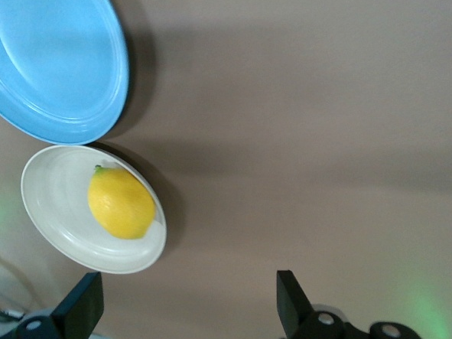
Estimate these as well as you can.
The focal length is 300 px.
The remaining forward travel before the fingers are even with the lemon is 6 inches.
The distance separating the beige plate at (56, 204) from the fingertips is 12 inches.
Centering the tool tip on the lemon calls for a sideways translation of 3 inches to the left.
